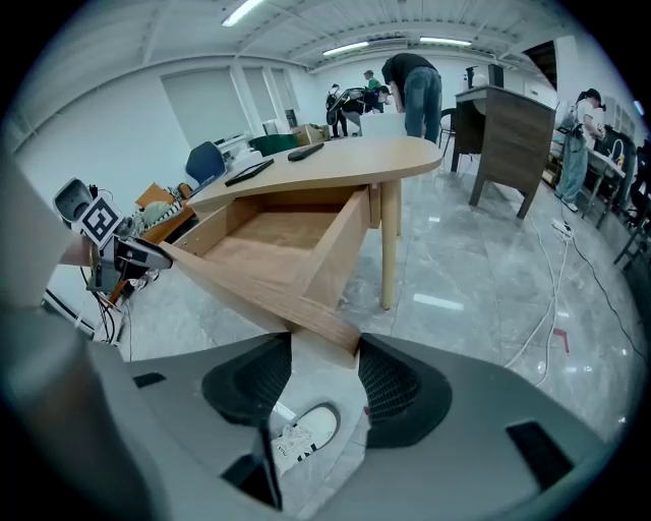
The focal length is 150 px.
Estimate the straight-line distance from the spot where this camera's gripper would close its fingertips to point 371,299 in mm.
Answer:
474

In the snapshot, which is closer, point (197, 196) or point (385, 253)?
point (385, 253)

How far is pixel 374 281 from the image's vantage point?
583mm

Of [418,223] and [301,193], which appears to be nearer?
[301,193]

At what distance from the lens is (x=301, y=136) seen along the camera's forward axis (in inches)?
127.23

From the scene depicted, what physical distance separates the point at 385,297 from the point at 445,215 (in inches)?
28.06

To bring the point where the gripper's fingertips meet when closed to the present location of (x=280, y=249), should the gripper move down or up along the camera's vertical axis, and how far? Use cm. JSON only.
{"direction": "up", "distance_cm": 6.5}

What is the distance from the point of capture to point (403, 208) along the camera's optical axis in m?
0.878

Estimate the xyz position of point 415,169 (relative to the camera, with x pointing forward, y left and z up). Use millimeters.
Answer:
(191, -138, 134)

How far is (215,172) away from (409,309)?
1965mm

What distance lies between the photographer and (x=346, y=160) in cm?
26.7

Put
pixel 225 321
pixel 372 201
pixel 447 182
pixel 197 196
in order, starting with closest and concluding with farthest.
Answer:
pixel 372 201 < pixel 197 196 < pixel 225 321 < pixel 447 182

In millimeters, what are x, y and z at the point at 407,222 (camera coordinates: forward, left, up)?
(776, -463, 201)

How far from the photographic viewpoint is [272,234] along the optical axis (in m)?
0.247

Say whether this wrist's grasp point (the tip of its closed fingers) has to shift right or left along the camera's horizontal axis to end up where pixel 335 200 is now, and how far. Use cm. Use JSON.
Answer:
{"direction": "right", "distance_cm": 3.2}

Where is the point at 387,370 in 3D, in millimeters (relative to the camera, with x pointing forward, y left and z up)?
(62, -31, -55)

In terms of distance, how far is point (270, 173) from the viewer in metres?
0.340

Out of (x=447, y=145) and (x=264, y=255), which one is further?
(x=447, y=145)

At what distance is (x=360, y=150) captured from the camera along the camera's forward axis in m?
0.315

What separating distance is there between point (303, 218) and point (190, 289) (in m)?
1.031

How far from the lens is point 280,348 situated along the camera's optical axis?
0.080 meters

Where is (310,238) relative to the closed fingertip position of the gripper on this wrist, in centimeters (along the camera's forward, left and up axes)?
(11.2, 1.2, 8.2)

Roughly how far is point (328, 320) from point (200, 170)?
1.970 m

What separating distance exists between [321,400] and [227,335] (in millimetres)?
461

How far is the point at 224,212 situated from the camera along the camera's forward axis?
0.911 ft

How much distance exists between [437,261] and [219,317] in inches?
40.30

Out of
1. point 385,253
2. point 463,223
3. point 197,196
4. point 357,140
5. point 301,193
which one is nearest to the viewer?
point 301,193
